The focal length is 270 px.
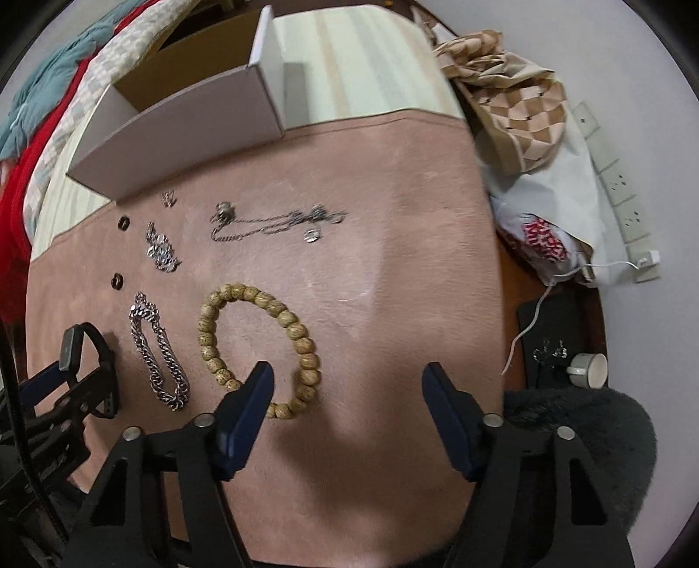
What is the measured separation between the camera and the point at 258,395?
0.091 m

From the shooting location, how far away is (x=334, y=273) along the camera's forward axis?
0.501ft

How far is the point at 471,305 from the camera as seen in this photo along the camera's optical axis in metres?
0.147

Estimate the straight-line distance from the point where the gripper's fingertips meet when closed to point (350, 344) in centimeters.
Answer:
2.0

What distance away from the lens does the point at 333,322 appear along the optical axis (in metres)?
0.149

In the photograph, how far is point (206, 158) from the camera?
16.9cm

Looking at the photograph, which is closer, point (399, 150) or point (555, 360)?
point (399, 150)

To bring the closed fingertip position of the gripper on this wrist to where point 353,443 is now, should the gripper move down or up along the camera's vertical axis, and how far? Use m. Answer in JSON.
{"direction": "down", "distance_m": 0.048}

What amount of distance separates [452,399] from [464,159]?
161mm

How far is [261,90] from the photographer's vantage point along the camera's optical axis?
118mm

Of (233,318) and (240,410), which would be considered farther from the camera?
(233,318)

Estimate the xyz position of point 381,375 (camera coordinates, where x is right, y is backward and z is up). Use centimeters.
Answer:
(1.9, -14.4, -4.3)

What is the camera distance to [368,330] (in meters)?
0.147

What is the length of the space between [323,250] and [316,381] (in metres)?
0.075

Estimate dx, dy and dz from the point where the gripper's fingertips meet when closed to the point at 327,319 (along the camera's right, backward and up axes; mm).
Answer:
(-13, -20, 24)

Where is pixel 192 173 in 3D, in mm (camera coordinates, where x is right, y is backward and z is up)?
(-123, -170, 97)

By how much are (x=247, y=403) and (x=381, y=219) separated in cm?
12.3

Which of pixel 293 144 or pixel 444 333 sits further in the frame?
pixel 293 144

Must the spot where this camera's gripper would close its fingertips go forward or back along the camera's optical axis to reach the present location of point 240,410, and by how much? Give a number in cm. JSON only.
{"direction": "back", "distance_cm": 5.2}

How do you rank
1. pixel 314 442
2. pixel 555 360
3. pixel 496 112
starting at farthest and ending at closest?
pixel 555 360 → pixel 496 112 → pixel 314 442

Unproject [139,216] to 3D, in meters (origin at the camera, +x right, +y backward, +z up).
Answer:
(-0.175, -0.169, 0.067)

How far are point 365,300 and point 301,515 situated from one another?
0.149 metres

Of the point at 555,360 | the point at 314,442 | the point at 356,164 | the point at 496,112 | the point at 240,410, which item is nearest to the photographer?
the point at 240,410

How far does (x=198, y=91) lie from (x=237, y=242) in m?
0.103

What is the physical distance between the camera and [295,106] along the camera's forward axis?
173mm

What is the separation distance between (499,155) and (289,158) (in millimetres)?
466

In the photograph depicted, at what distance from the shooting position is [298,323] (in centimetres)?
14.9
